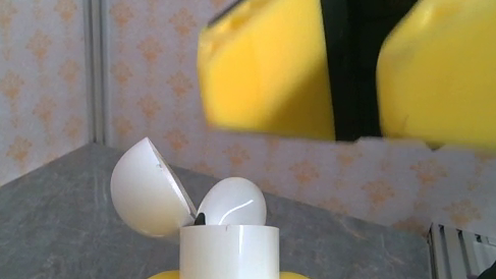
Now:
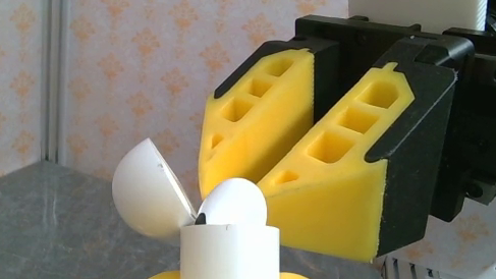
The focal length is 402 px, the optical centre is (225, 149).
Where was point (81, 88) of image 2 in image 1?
[123, 71]
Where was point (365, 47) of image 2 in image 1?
moved
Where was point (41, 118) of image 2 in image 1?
[87, 103]
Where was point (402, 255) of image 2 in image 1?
[448, 221]
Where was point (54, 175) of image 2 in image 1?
[102, 156]
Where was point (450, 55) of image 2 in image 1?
moved
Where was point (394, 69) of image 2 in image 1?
moved
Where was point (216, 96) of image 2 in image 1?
moved
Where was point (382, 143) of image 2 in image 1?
moved
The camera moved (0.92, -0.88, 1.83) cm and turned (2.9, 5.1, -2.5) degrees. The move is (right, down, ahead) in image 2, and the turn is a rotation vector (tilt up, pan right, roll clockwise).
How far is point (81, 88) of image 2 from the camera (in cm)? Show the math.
In image 1: (123, 71)
Lens distortion: small
Without the rotation = (123, 71) rotated by (-2.9, -5.1, 2.5) degrees = (88, 85)
Disparity in x = 88 - 81 = 7 px, too small to triangulate
Depth ~ 83.5 cm
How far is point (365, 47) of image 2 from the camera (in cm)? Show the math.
In image 1: it moved, so can't triangulate
Depth ~ 15.0 cm
